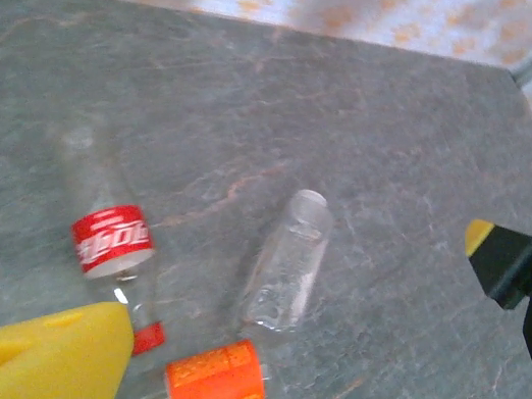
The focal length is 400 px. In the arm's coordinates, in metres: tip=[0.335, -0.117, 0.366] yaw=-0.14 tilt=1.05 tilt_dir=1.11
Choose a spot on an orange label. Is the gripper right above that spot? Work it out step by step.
Orange label: pixel (222, 377)
Where the gripper would land: (150, 369)
Gap right in the image ~ 0.053 m
Gap up in the image ~ -0.008 m
Image right, in the arm's axes = (cos(yaw), sin(yaw)) = (cos(-0.14), sin(-0.14)) = (0.990, -0.140)
Image up, in the arm's axes = (-sin(yaw), cos(yaw)) = (0.140, 0.990)
Move = gap right * image right + gap up * image up = 0.053 * (0.990, -0.140) + (-0.008) * (0.140, 0.990) = (0.051, -0.015) m
Goal = tip + move = (0.335, -0.117) + (0.051, -0.015) = (0.386, -0.132) m
Distance to move = sqrt(0.051**2 + (-0.015)**2) = 0.053 m
Lined up (within 0.02 m)? 0.053 >= 0.02, so no
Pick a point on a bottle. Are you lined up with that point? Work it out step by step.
Bottle: pixel (112, 238)
Where the gripper would land: (150, 369)
Gap right in the image ~ -0.057 m
Gap up in the image ~ 0.099 m
Image right, in the arm's axes = (cos(yaw), sin(yaw)) = (cos(-0.14), sin(-0.14)) = (0.990, -0.140)
Image up, in the arm's axes = (-sin(yaw), cos(yaw)) = (0.140, 0.990)
Move = gap right * image right + gap up * image up = -0.057 * (0.990, -0.140) + 0.099 * (0.140, 0.990) = (-0.043, 0.106) m
Goal = tip + move = (0.335, -0.117) + (-0.043, 0.106) = (0.292, -0.011) m
Distance to move = sqrt((-0.043)**2 + 0.106**2) = 0.114 m
Lined up (within 0.02 m)? 0.114 >= 0.02, so no
